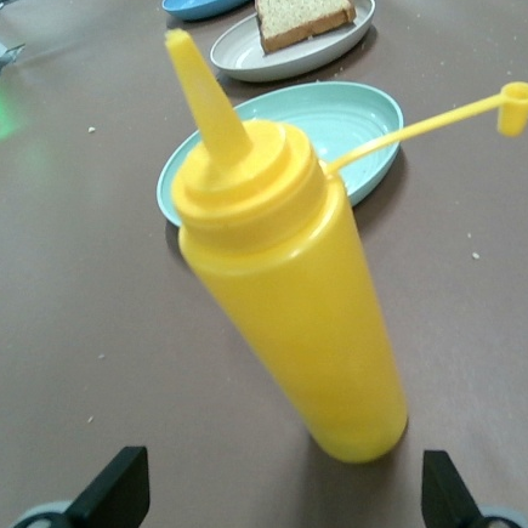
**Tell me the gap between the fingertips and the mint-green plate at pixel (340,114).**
About 0.323 m.

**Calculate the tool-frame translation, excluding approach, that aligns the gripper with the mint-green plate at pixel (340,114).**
0.030 m right, 0.182 m up.

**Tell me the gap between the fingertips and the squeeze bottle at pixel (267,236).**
About 0.091 m.

